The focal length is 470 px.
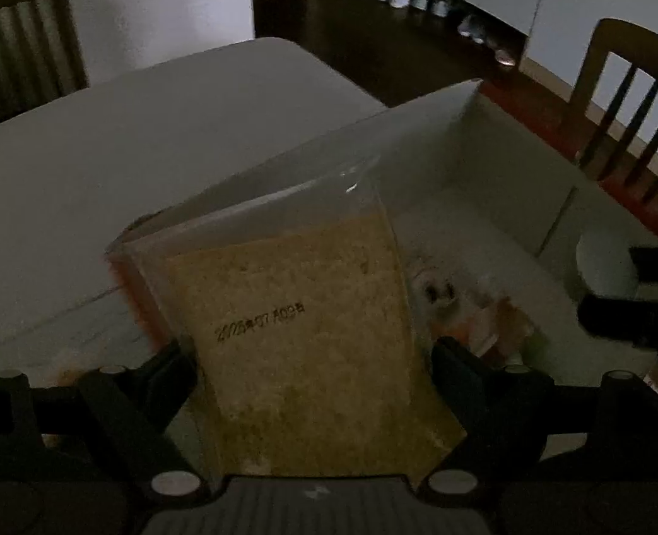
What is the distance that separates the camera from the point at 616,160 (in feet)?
2.62

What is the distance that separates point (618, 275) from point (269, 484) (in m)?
0.19

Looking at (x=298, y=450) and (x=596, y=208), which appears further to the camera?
(x=596, y=208)

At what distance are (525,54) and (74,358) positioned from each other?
209.4 centimetres

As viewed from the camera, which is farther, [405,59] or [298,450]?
[405,59]

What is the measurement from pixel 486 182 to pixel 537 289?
94 millimetres

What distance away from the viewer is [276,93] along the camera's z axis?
1.547 feet

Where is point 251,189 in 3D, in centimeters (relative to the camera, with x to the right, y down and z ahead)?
(-4.3, -4.3, 25.8)

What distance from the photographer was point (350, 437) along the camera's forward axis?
0.424 feet

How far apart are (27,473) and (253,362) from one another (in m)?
0.08

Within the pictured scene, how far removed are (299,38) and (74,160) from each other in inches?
71.98

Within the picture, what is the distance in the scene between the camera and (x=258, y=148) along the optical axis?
1.385ft

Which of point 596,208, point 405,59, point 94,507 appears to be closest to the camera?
point 94,507

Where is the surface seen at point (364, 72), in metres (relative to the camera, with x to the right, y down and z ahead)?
(0.149, -0.796, 1.830)

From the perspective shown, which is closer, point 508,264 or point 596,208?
point 596,208

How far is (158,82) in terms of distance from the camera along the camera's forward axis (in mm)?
482

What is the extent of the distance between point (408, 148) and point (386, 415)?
0.758ft

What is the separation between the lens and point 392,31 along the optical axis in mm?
2067

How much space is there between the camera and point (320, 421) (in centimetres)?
13.0

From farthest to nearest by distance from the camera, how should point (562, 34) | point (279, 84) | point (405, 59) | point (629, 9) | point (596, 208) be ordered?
point (405, 59)
point (562, 34)
point (629, 9)
point (279, 84)
point (596, 208)

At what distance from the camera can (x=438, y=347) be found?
135 mm

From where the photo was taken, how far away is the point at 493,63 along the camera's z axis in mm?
1942

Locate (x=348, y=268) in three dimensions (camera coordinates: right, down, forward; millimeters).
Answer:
(6, 0, 148)
